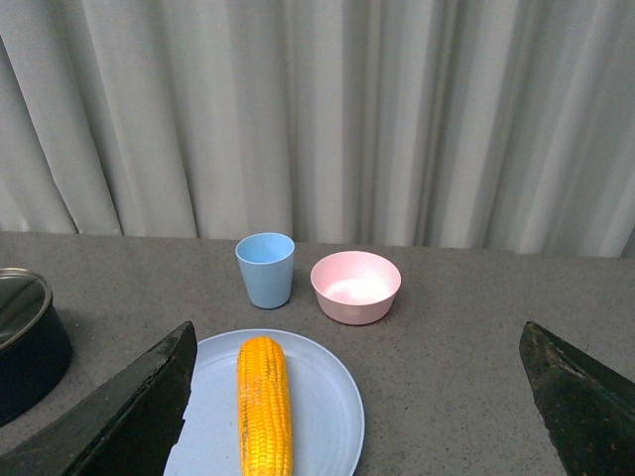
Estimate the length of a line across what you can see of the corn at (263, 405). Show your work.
Physical span: about 4.8 cm
Opposite edges: (237, 407), (290, 405)
Span in the image = sqrt((290 - 237)^2 + (407 - 405)^2) = 53 px
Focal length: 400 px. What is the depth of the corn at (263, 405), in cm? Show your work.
Distance from the camera = focal length * physical span / span in the image = 400 * 4.8 / 53 = 36.2 cm
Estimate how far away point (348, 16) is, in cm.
52.0
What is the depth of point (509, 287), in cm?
57.5
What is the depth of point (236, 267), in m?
0.622
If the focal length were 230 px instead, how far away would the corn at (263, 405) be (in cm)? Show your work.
Distance from the camera = focal length * physical span / span in the image = 230 * 4.8 / 53 = 20.8 cm
